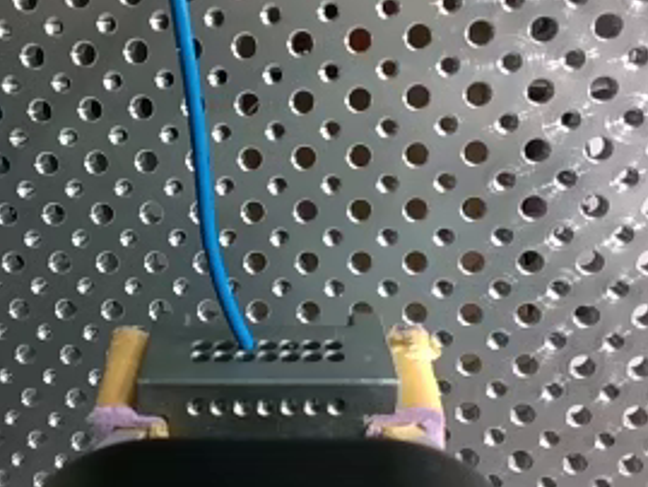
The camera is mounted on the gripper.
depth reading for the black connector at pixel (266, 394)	12.3 cm
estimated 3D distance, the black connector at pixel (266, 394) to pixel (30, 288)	19.9 cm
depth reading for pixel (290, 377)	12.2 cm
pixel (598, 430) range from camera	28.5 cm
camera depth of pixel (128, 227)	27.8 cm
